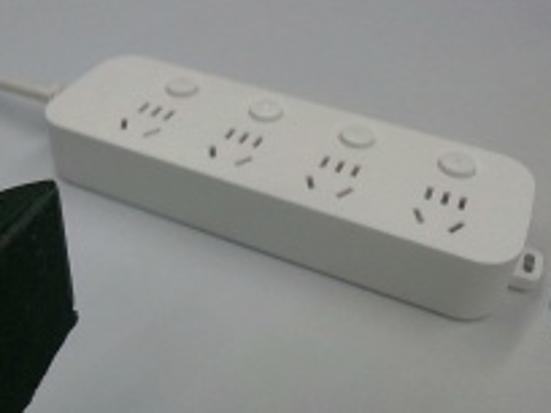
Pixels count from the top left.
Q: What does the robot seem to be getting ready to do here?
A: Probably reach for or handle the power strip
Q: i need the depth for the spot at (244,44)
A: about 381 mm
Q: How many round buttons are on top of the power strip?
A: Four
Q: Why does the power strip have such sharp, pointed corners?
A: It doesn't; its corners are rounded
